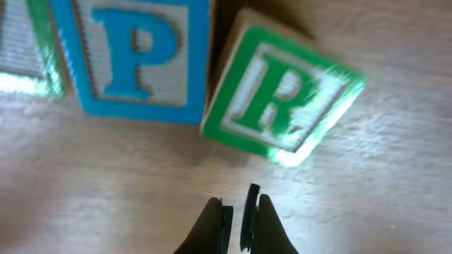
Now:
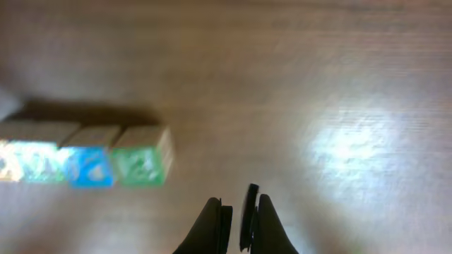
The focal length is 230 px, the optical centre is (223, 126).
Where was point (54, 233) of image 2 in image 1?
[28, 207]
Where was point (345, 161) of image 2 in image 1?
out of view
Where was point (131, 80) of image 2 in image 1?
out of view
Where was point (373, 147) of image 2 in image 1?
out of view
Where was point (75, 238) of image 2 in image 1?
[67, 219]
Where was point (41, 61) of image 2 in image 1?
out of view
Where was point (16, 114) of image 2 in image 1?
out of view
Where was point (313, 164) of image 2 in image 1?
out of view
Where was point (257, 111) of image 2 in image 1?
out of view
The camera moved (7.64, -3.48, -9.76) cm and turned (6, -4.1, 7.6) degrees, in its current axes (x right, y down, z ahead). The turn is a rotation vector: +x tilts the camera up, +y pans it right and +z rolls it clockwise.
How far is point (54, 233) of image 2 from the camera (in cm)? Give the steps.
Match in image 1: (28, 207)
Lens distortion: small
Corrected for the turn = (28, 207) rotated by (-6, 4.1, -7.6) degrees = (60, 254)
Shift in y = 254 - 233 = 21 px
Pixels from centre = 254 - 126 = 128 px
Depth = (focal length * move down - pixels from centre * move ahead) / shift = (230 * (-3.48) - 128 * (-9.76)) / 21 = (-800.4 - (-1249.28)) / 21 = 448.88 / 21 = 21.4 cm
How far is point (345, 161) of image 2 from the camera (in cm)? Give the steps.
Match in image 1: out of view, so can't triangulate
Estimated depth ≈ 18.2 cm
